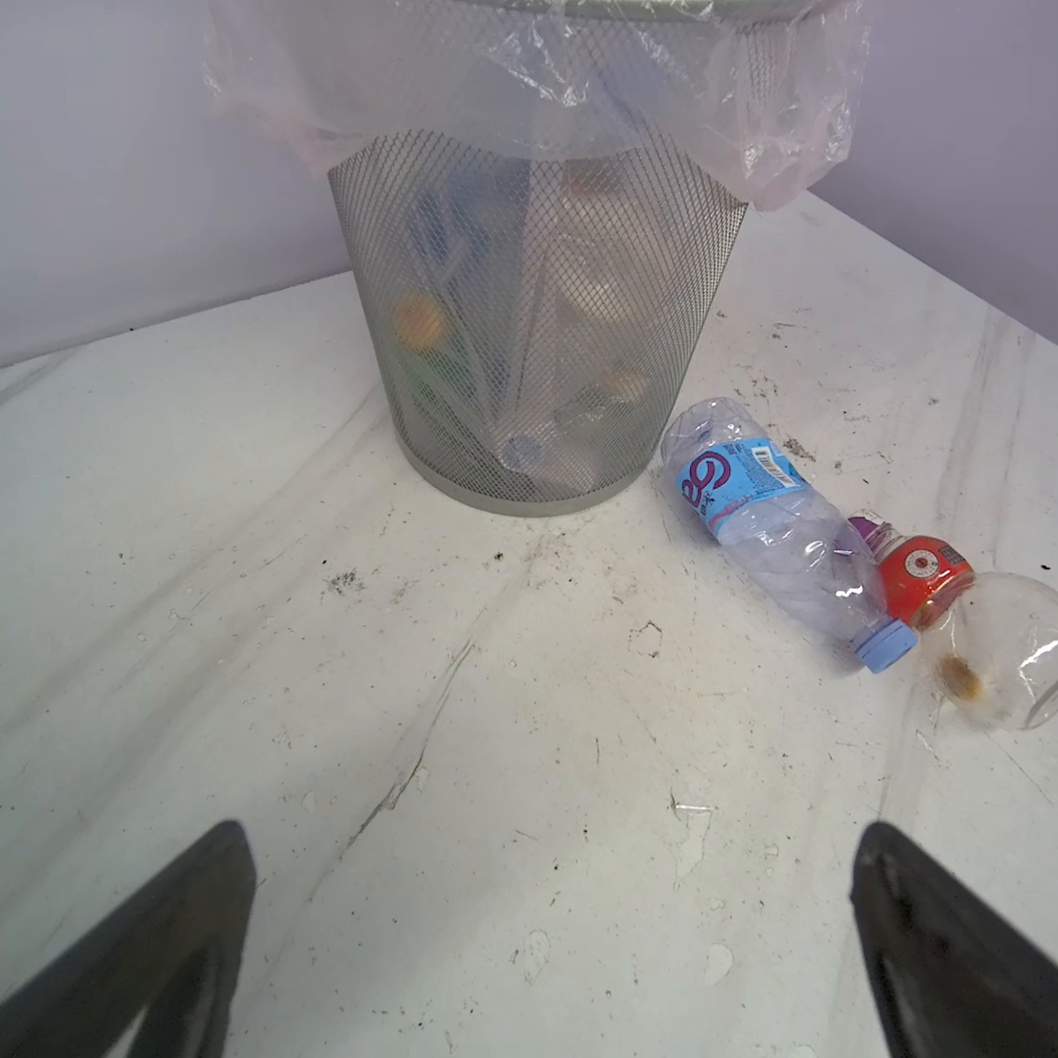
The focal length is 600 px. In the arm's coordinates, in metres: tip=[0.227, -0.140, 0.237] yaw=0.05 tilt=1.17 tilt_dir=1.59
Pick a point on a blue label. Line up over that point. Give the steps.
Blue label: pixel (741, 472)
Where the gripper would land: (517, 990)
Gap right in the image ≈ 0.136 m
Gap up in the image ≈ 0.248 m
Image right, in the arm's axes = (cos(yaw), sin(yaw)) = (cos(0.05), sin(0.05)) = (0.999, 0.050)
Image up, in the arm's axes = (-sin(yaw), cos(yaw)) = (-0.050, 0.999)
Move = gap right × image right + gap up × image up = 0.136 × (0.999, 0.050) + 0.248 × (-0.050, 0.999) = (0.123, 0.255) m
Target = tip + move = (0.227, -0.140) + (0.123, 0.255) = (0.350, 0.115) m
Distance to move = √(0.123² + 0.255²) = 0.283 m
Lined up already (within 0.02 m)? 0.283 ≥ 0.02, so no
